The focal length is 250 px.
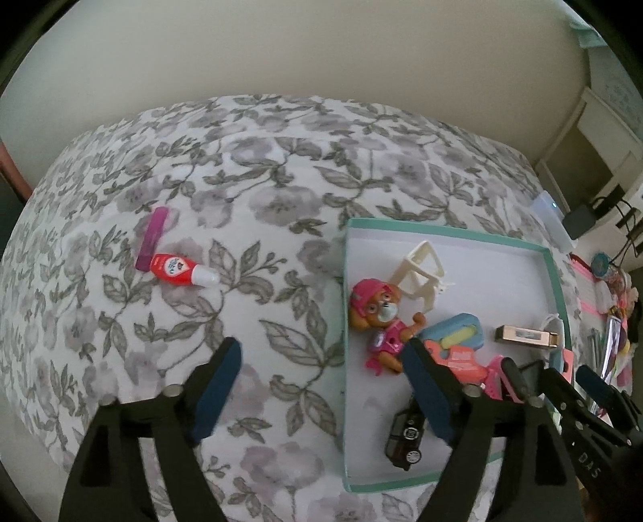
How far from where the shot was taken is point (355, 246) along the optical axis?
234 millimetres

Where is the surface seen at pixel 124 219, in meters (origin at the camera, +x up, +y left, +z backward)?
(0.075, 0.259, -0.244)

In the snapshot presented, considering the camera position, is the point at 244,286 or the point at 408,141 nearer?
the point at 244,286

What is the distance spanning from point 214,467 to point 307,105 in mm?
501

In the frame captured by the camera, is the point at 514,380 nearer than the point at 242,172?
Yes

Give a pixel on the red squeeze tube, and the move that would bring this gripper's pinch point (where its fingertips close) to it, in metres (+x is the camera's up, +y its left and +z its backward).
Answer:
(181, 269), offset (0.040, 0.127, -0.070)

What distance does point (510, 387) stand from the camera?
142 millimetres

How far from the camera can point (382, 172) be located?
0.285 m

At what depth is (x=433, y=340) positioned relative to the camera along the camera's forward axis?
0.183 metres

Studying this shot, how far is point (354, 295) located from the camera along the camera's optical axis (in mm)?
186

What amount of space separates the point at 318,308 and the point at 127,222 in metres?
0.268

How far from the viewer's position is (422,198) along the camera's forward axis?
0.899 ft

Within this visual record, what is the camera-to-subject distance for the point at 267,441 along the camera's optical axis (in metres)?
0.164

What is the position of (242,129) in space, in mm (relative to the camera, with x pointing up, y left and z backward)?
(225, 119, -316)

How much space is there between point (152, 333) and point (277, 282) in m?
0.135

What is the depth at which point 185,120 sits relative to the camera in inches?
13.18

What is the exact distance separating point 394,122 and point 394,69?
12.6 centimetres

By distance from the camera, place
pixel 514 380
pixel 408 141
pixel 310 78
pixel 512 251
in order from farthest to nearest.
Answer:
pixel 310 78 > pixel 408 141 > pixel 512 251 > pixel 514 380
